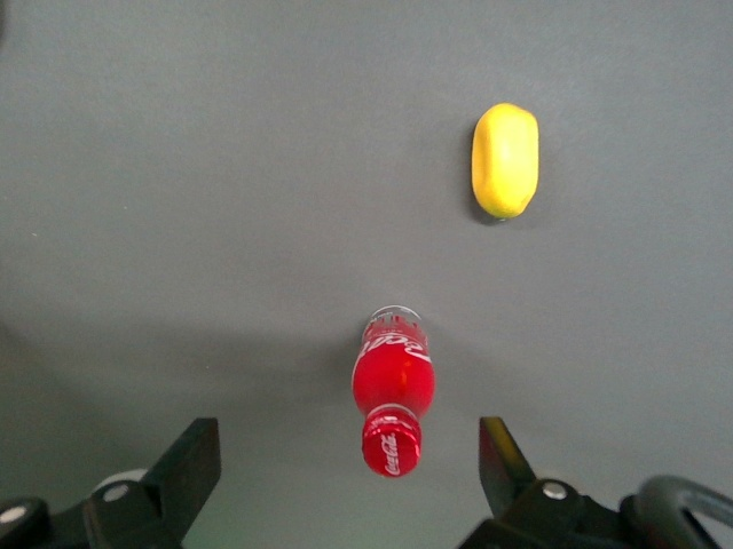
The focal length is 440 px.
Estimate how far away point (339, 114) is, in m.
0.356
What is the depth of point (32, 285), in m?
0.388
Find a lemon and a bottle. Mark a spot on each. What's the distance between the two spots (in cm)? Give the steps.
Lemon: pixel (505, 159), depth ≈ 31.2 cm
Bottle: pixel (393, 380), depth ≈ 24.3 cm
Gap in the image plane ≈ 16.3 cm
Depth gap = 31.2 - 24.3 = 6.9 cm
Total distance = √(gap in the image plane² + depth gap²) = √(16.3² + 6.9²) = 17.7 cm
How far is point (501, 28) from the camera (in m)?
0.342
